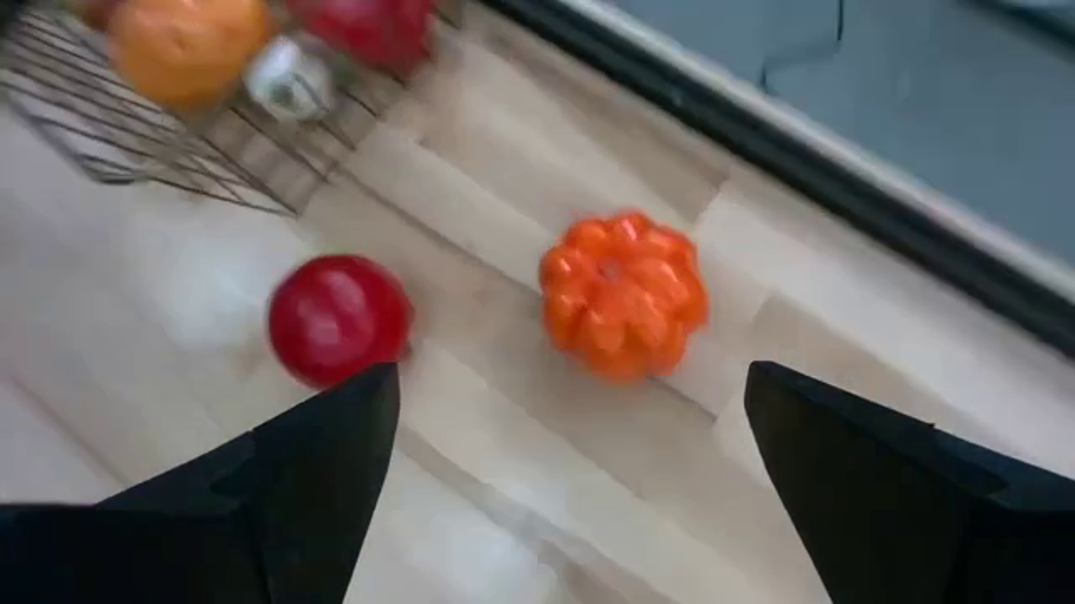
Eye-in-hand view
(1) Can you tell how far the orange pumpkin @ (622, 284) is from the camera?
A: 0.497 metres
B: 1.022 metres
C: 0.242 metres
D: 2.100 metres
Solution: C
(2) To grasp the orange pumpkin @ (622, 284), what opening width is needed?
A: 0.070 metres
B: 0.017 metres
C: 0.028 metres
D: 0.044 metres
Solution: A
(3) how far away is the red tomato @ (341, 312) from the camera in this shot
A: 0.524 metres
B: 0.251 metres
C: 1.094 metres
D: 2.283 metres
Solution: B
(4) I'm wondering how far the red tomato @ (341, 312) is from the orange pumpkin @ (622, 284).
A: 0.061 metres
B: 0.270 metres
C: 0.128 metres
Solution: C
